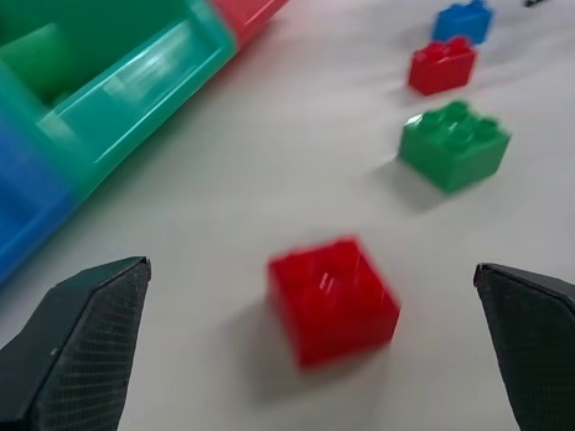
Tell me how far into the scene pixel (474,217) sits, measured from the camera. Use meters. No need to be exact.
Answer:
Roughly 0.19 meters.
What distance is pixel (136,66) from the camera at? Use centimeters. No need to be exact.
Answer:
Roughly 20 centimeters.
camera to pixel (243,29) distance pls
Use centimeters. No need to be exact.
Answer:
Roughly 25 centimeters.
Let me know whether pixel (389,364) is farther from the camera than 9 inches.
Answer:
No.
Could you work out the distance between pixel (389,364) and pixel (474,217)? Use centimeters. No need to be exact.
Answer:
Roughly 8 centimeters.
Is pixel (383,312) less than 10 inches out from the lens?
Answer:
Yes.
